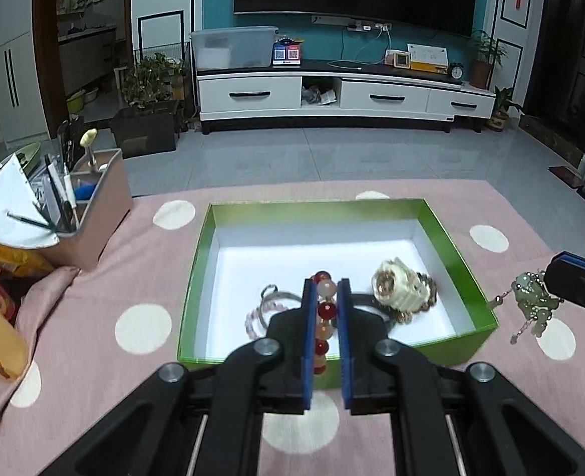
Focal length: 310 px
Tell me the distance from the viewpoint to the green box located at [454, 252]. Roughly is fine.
31 cm
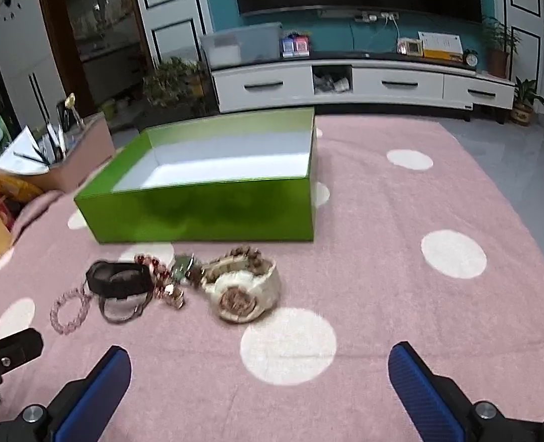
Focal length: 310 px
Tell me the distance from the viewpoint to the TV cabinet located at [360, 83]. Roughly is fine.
171 cm
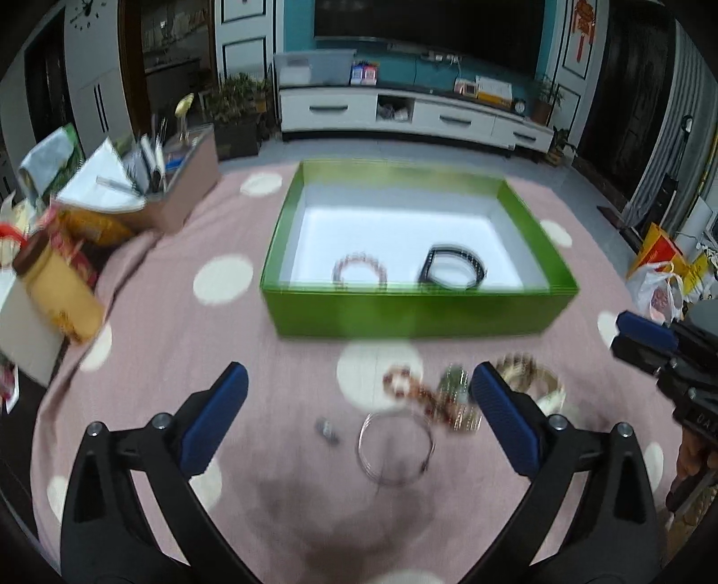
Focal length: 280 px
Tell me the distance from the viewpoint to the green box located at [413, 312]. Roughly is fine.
21 cm
